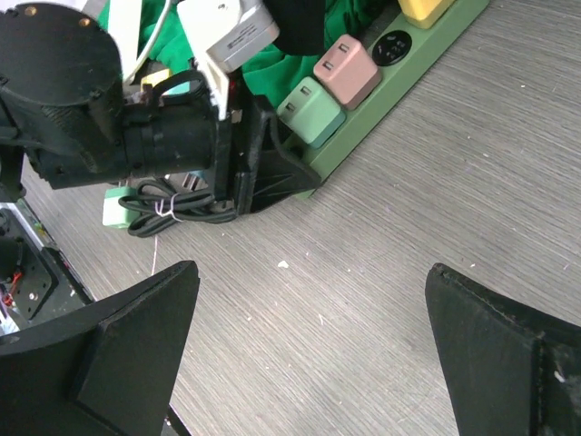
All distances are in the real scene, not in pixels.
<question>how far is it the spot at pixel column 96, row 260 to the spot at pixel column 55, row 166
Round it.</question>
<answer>30 cm</answer>
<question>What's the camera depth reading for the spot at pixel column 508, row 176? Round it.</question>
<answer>30 cm</answer>
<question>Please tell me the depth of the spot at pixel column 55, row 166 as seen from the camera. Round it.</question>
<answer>25 cm</answer>
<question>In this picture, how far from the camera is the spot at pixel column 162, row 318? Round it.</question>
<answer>12 cm</answer>
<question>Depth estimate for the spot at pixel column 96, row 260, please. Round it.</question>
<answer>51 cm</answer>
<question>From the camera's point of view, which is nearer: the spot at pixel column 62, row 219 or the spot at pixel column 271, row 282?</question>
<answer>the spot at pixel column 271, row 282</answer>
